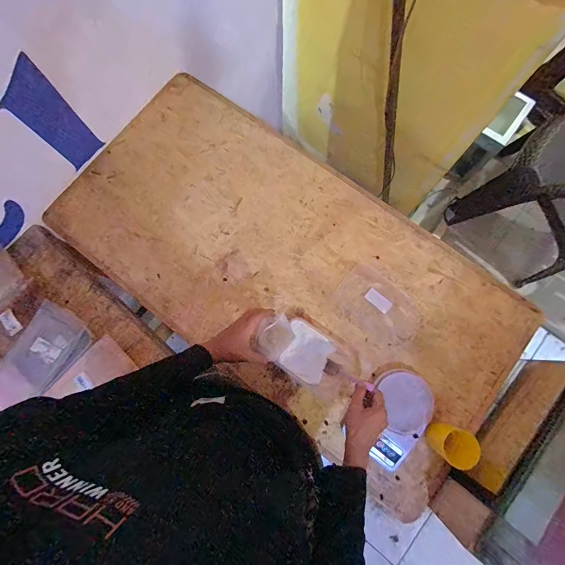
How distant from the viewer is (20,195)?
0.745m

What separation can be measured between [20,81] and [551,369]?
119.4 centimetres

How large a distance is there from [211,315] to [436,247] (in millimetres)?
588

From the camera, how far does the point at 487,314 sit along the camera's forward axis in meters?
0.745

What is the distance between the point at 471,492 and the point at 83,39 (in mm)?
1176

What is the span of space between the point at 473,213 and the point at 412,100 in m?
0.580

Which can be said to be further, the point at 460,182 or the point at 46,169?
the point at 460,182

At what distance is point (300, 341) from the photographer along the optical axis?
2.370 feet

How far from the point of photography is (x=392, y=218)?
31.76 inches

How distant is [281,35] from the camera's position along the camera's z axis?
0.988 meters

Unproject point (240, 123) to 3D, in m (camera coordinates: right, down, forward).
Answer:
(-0.119, -0.444, 0.876)

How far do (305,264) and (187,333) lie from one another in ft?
1.094

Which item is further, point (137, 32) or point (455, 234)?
point (455, 234)

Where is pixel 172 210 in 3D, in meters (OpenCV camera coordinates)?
(-0.290, -0.190, 0.829)

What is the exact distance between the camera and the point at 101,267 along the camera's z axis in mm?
805

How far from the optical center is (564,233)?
48.24 inches

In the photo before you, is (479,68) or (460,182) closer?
(479,68)

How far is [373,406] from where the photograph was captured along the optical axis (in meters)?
0.589

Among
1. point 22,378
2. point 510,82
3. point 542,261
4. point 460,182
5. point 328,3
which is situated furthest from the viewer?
point 460,182

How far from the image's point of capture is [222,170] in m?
0.849

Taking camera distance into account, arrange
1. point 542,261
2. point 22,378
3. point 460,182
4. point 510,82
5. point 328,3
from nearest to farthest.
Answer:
point 22,378 < point 510,82 < point 328,3 < point 542,261 < point 460,182

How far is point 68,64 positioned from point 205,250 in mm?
466

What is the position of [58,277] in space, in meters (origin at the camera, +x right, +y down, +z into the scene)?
(-0.560, -0.012, 0.785)
